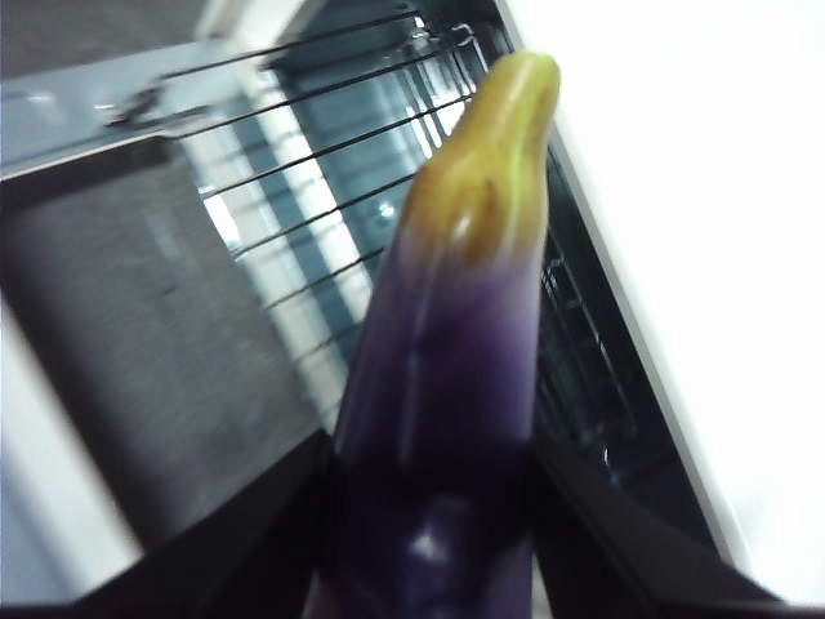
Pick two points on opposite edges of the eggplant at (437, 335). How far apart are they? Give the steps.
Physical size ≈ 2.9 cm
Opposite edges: (362, 331), (537, 341)
Size in pixels = √((537 − 362)² + (341 − 331)²) = 175 px
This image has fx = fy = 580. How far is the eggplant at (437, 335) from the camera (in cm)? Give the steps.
Distance = focal length × physical size / size in pixels = 580 × 2.9 / 175 = 9.6 cm
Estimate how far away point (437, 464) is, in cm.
9.0
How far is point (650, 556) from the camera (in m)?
0.074
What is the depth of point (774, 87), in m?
0.203
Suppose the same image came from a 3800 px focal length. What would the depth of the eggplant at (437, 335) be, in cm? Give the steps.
Distance = focal length × physical size / size in pixels = 3800 × 2.9 / 175 = 63.0 cm
